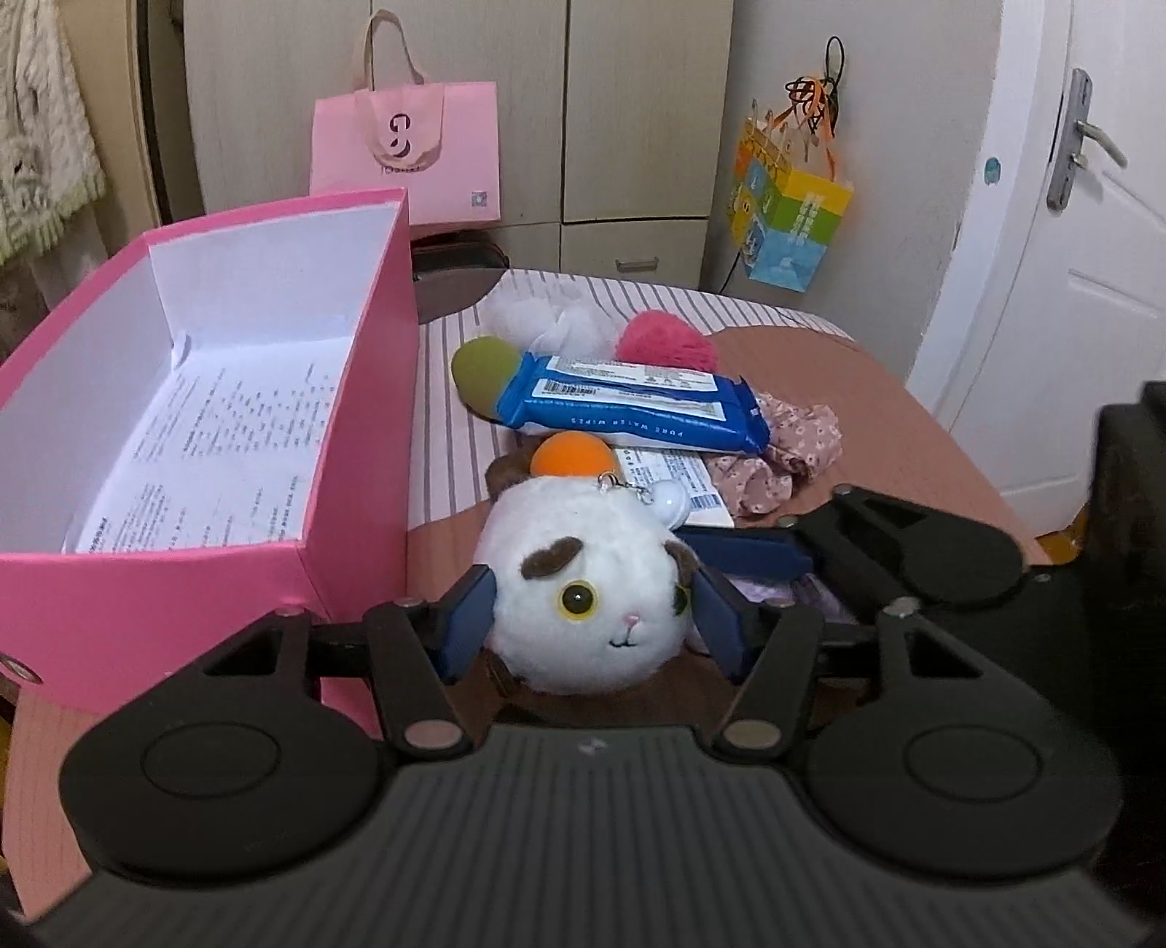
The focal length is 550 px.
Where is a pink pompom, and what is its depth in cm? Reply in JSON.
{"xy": [667, 340], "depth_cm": 31.7}
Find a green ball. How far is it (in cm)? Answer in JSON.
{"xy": [485, 373], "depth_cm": 29.1}
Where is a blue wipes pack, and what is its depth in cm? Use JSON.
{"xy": [635, 409], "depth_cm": 24.5}
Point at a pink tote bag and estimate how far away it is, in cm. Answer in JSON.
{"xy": [409, 154], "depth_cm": 74.8}
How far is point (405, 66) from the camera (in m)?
0.729
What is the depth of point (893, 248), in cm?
63.6
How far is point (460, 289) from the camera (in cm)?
45.8
